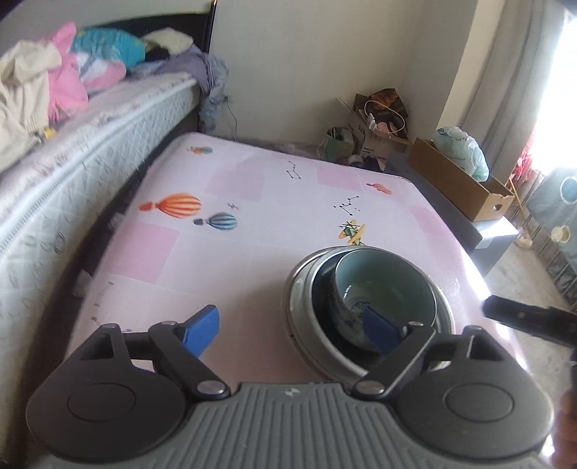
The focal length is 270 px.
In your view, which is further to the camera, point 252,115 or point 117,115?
point 252,115

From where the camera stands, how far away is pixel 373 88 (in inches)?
62.65

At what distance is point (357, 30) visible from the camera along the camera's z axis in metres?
1.30

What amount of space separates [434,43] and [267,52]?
1069 mm

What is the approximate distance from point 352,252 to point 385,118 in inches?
61.28

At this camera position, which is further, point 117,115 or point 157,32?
point 157,32

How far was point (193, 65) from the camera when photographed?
1.15m

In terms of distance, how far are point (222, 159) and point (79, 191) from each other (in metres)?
0.38

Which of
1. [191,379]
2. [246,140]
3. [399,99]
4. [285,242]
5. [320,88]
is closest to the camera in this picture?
[191,379]

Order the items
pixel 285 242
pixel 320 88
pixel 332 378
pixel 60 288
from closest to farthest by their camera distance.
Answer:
1. pixel 332 378
2. pixel 285 242
3. pixel 60 288
4. pixel 320 88

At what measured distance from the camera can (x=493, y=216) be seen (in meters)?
0.79

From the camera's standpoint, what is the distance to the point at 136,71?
3.278 ft

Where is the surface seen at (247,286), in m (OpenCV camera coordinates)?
(-0.049, 0.047, 0.308)

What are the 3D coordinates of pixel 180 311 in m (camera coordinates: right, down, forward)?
(-0.116, 0.069, 0.262)

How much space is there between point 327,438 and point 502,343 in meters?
0.43

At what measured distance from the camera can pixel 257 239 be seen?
0.37 meters

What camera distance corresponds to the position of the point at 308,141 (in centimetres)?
185.9

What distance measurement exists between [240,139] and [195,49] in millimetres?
733

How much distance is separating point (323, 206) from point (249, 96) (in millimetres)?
1528

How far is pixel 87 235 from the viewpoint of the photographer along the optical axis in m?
0.56

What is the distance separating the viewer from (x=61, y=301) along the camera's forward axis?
44.0 cm

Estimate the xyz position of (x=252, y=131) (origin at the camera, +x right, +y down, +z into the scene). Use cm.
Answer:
(-26.9, -82.5, 180.2)

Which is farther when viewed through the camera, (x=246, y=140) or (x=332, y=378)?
(x=246, y=140)
